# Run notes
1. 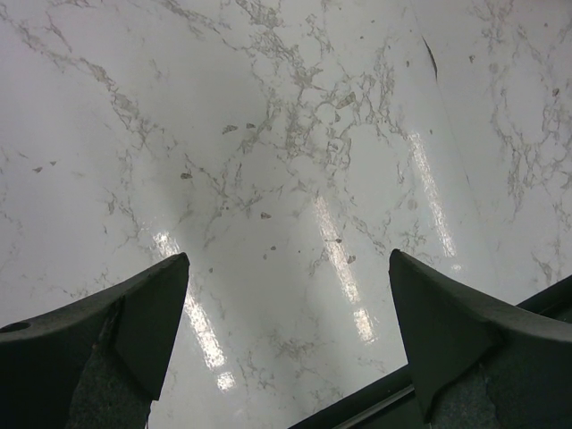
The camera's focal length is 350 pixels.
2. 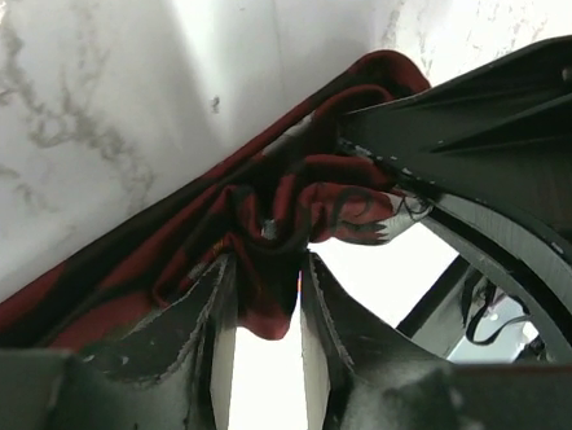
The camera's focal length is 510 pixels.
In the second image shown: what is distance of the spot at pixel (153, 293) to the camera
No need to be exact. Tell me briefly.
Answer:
Somewhere near 143 millimetres.
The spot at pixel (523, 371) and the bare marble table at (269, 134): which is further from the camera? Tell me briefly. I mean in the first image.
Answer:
the bare marble table at (269, 134)
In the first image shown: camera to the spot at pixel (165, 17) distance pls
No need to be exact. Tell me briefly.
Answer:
326 millimetres or so.
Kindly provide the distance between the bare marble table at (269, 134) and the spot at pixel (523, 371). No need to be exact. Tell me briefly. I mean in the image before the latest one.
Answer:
~315 millimetres
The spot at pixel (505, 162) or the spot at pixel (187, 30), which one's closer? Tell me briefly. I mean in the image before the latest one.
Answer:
I'd say the spot at pixel (187, 30).
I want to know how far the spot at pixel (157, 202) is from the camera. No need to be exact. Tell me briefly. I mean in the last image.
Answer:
142 millimetres, roughly.
